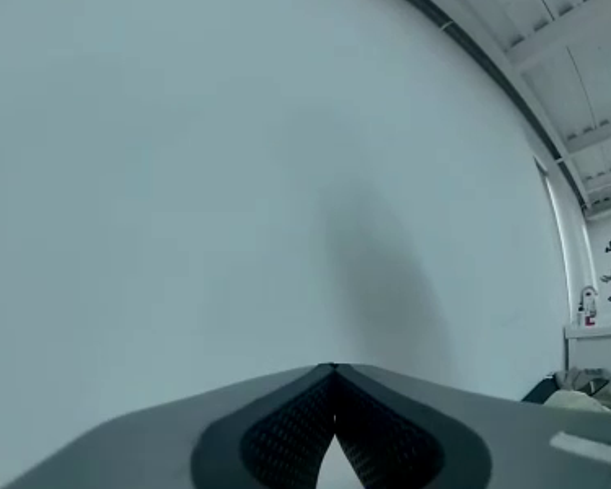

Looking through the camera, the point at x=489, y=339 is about 20.9 inches away.
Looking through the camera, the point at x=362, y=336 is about 14.6 inches away.
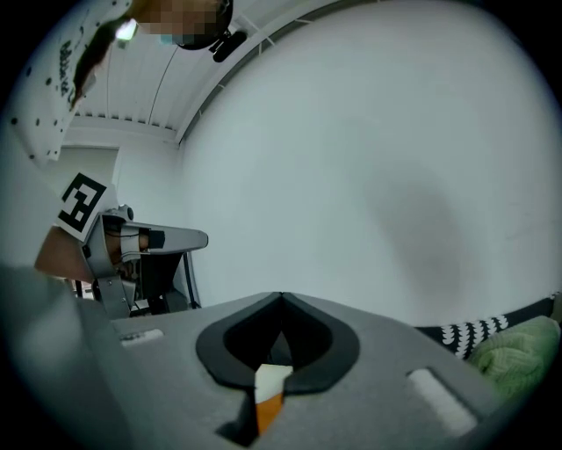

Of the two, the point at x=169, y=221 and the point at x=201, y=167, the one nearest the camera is the point at x=201, y=167.
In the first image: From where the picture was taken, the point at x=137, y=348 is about 9.5 inches away.
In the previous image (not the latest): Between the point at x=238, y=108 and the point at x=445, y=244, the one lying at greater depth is the point at x=445, y=244.
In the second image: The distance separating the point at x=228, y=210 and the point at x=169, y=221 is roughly 59.0 inches.
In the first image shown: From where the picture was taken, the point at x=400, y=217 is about 18.9 inches away.
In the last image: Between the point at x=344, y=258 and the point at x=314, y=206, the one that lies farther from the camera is the point at x=314, y=206.
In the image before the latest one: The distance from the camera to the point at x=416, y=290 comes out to 17.7 inches.
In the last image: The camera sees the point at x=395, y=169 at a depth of 12.9 inches.
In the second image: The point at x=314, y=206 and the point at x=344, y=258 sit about 8.8 inches from each other.
